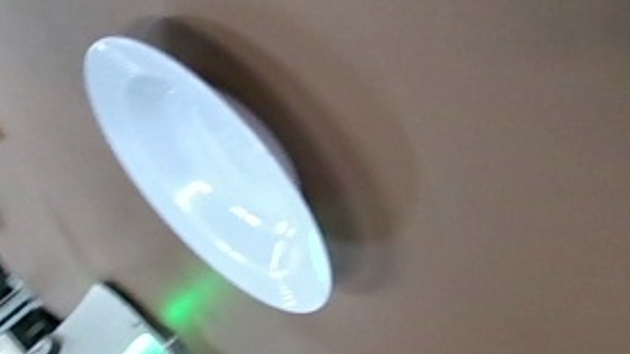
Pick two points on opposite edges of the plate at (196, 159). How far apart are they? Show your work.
True size ≈ 21.5 cm
Opposite edges: (93, 44), (325, 302)
Size in the image = √((325 - 93)² + (302 - 44)²) = 347 px
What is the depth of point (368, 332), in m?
0.636
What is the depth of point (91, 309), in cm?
108.8
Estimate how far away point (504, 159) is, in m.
0.395
